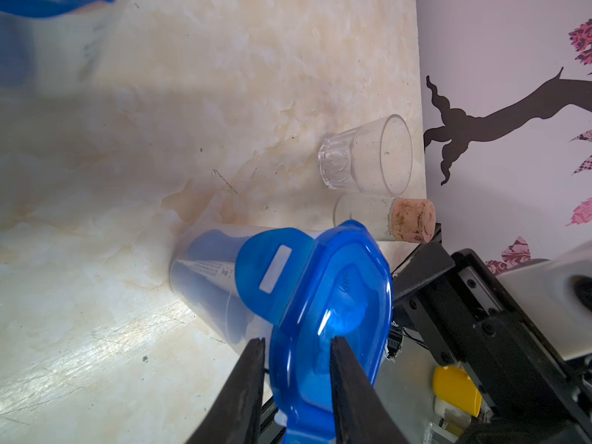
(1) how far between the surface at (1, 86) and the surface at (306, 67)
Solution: 260mm
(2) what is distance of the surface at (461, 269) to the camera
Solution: 188mm
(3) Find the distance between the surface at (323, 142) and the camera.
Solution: 322mm
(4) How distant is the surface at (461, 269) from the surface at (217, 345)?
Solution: 215mm
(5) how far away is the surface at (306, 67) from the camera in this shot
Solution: 294mm
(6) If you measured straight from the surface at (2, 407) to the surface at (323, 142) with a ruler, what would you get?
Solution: 332mm
